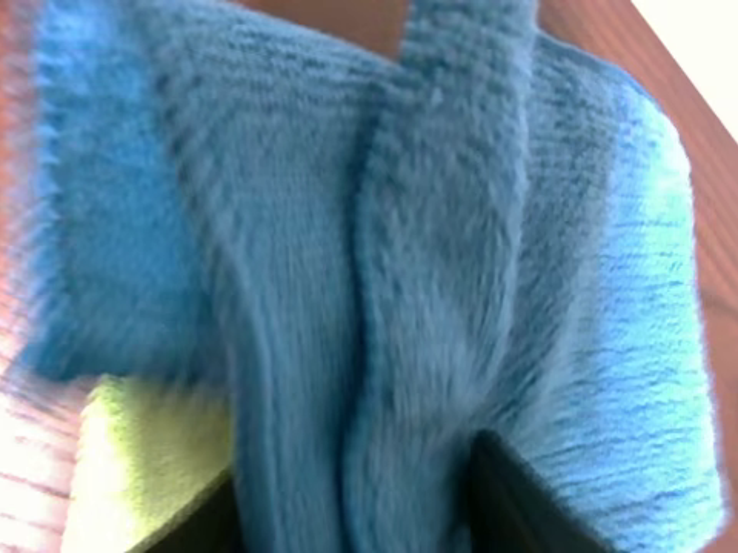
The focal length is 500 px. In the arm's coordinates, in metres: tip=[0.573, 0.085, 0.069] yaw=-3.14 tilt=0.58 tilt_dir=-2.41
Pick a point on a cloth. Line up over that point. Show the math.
Cloth: at (360, 240)
Where the gripper would land: (268, 362)
Error right in the image ≈ -0.001 m
Error up in the image ≈ 0.041 m
Image right, in the arm's axes = (cos(yaw), sin(yaw)) = (cos(-3.14), sin(-3.14)) = (-1.000, -0.002)
Image up, in the arm's axes = (-sin(yaw), cos(yaw)) = (0.002, -1.000)
Move = error right × image right + error up × image up = -0.001 × (-1.000, -0.002) + 0.041 × (0.002, -1.000) = (0.001, -0.041) m
New position = tip + move = (0.573, 0.085) + (0.001, -0.041) = (0.574, 0.044) m
Distance to move = √(0.001² + (-0.041)²) = 0.041 m
Lined up already (within 0.02 m)? 0.041 ≥ 0.02, so no
